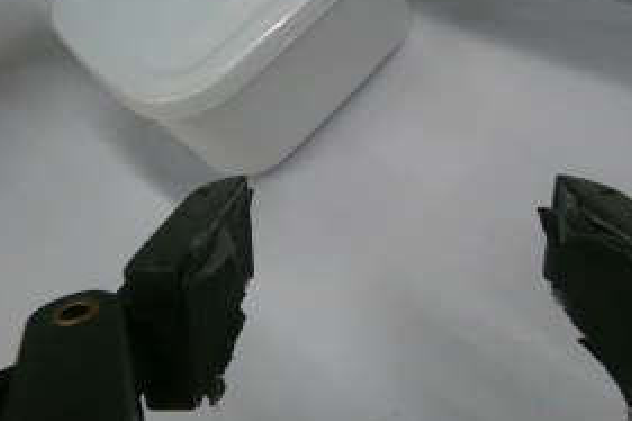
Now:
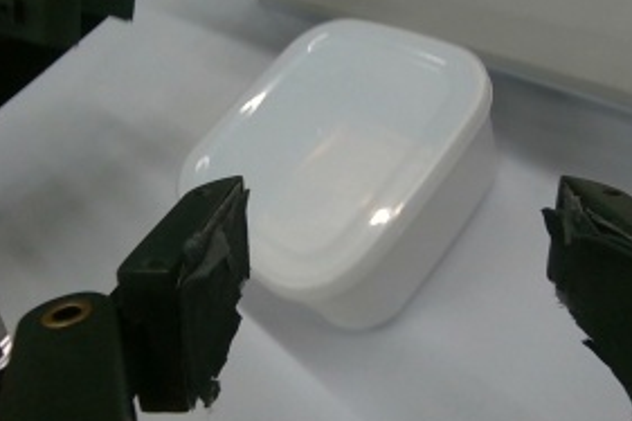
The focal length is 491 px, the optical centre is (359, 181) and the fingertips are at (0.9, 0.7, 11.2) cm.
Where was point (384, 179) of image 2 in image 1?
out of view
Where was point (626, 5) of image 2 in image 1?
out of view
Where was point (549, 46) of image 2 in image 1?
out of view
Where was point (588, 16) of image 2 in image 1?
out of view
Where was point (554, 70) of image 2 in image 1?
out of view
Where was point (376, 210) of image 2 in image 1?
[256, 26]
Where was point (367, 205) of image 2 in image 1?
[246, 23]
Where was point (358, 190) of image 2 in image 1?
[238, 9]
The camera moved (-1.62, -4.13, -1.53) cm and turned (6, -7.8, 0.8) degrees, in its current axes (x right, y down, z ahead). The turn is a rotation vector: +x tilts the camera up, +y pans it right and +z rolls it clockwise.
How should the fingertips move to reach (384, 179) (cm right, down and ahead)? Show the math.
Same point in image 1: out of view, so can't triangulate
Depth by eye ~ 18.2 cm
Right of the camera = (x - centre x) * depth / focal length = (384 - 359) * 18.2 / 491 = 0.9 cm
Down from the camera = (y - centre y) * depth / focal length = (179 - 181) * 18.2 / 491 = -0.1 cm
From the fingertips = (right, down, depth) - fingertips = (0.9, -0.1, 18.2) - (0.9, 0.7, 11.2) = (0.0, -0.8, 7.0) cm
Is that point where the fingertips would close? no
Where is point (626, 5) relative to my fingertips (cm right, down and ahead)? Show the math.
Same point in image 1: out of view, so can't triangulate
Depth by eye ~ 24.8 cm
Right of the camera ~ 13.6 cm
Down from the camera ~ -9.0 cm
From the fingertips = (right, down, depth) - fingertips = (13.6, -9.0, 24.8) - (0.9, 0.7, 11.2) = (12.7, -9.7, 13.6) cm
Is that point where the fingertips would close? no
